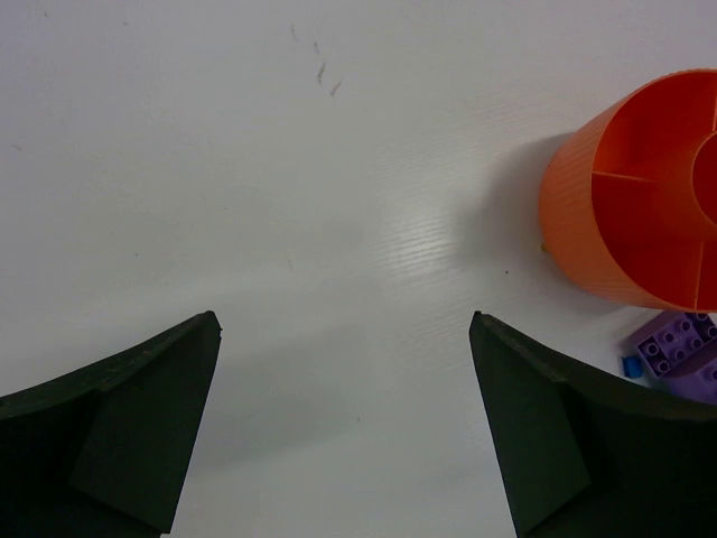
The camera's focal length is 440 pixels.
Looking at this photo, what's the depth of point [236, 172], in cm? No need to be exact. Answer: about 34 centimetres
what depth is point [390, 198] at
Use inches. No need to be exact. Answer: about 14 inches
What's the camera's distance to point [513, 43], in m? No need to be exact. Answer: about 0.35 metres
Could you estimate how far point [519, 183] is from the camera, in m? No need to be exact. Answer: about 0.35 metres
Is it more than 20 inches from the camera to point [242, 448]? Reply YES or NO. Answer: NO
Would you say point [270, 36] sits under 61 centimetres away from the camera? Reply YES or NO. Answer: YES
